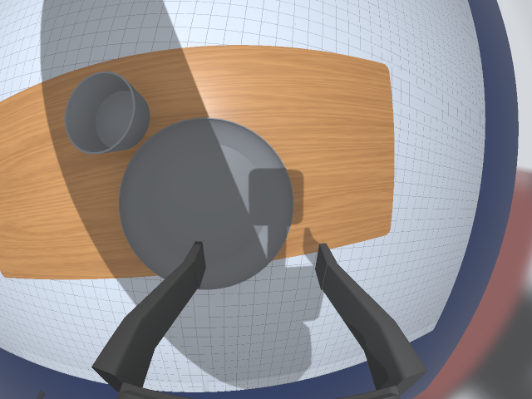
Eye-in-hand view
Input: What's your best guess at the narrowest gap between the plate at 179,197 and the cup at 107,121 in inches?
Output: 0.4 inches.
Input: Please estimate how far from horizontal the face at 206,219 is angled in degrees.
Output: 0 degrees.
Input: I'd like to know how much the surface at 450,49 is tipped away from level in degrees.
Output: 0 degrees.
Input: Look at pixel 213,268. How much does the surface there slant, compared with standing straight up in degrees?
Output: 68 degrees.
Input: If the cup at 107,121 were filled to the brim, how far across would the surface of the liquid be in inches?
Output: 2.7 inches.
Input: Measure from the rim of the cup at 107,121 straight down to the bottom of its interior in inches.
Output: 2.3 inches.
